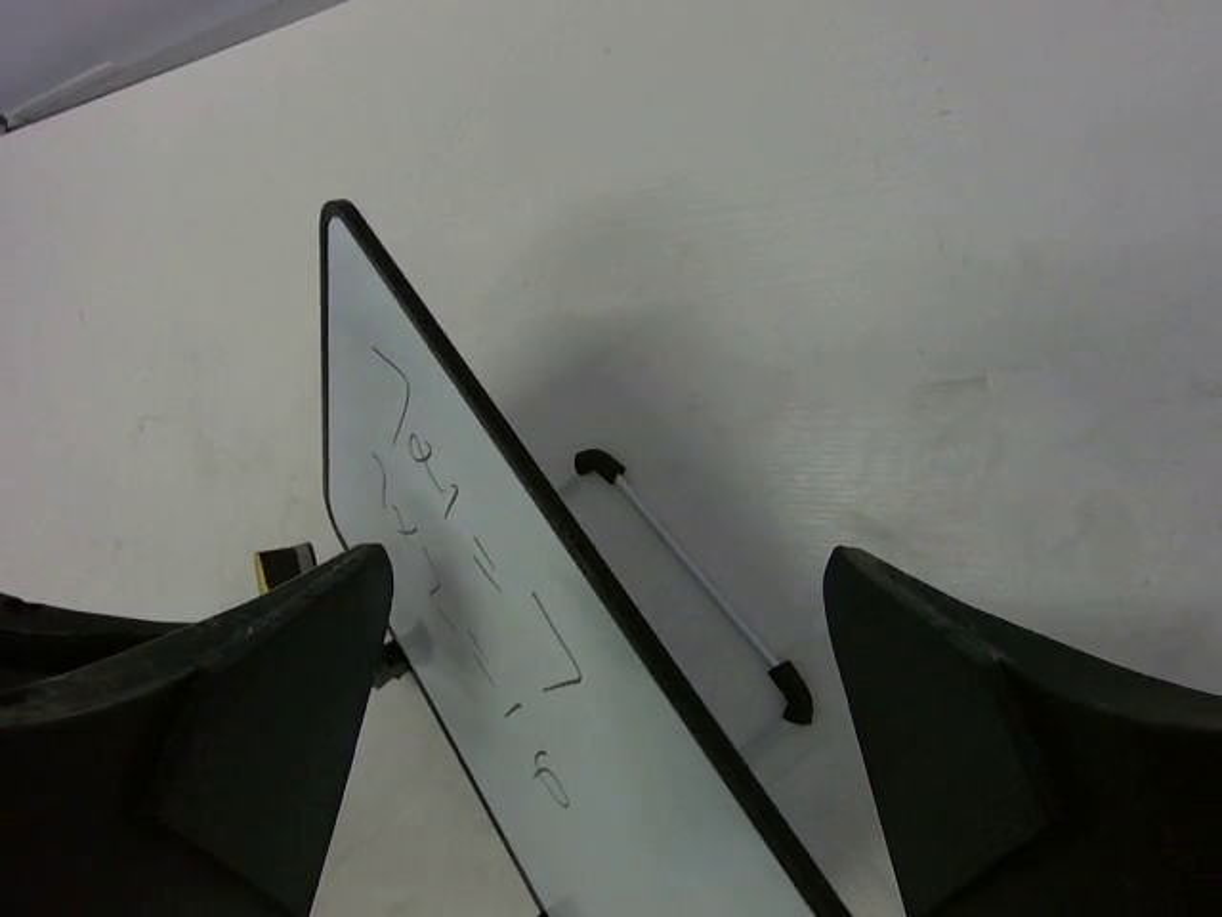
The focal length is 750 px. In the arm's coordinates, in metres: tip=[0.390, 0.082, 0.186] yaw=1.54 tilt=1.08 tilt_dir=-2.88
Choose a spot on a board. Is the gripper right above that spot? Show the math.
Board: pixel (625, 807)
Where the gripper would land: (808, 554)
Gap right in the picture ≈ -0.028 m
Gap up in the picture ≈ -0.073 m
Picture right, in the arm's axes = (cos(yaw), sin(yaw)) = (cos(1.54), sin(1.54)) = (0.031, 1.000)
Picture up, in the arm's axes = (-sin(yaw), cos(yaw)) = (-1.000, 0.031)
Move = gap right × picture right + gap up × picture up = -0.028 × (0.031, 1.000) + (-0.073) × (-1.000, 0.031) = (0.072, -0.030) m
Goal = tip + move = (0.390, 0.082) + (0.072, -0.030) = (0.462, 0.052) m
Length of the move = √(0.072² + (-0.030)²) = 0.078 m
Lined up (within 0.02 m)? 0.078 ≥ 0.02, so no
